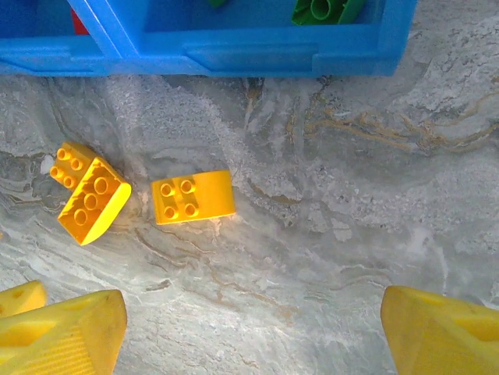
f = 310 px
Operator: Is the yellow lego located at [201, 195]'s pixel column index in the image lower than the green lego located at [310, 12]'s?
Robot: Yes
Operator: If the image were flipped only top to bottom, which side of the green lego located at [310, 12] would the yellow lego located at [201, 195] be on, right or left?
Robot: Left
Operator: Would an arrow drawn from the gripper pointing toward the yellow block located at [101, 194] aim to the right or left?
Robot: Left
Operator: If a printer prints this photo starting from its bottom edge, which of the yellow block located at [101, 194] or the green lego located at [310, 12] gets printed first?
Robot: The yellow block
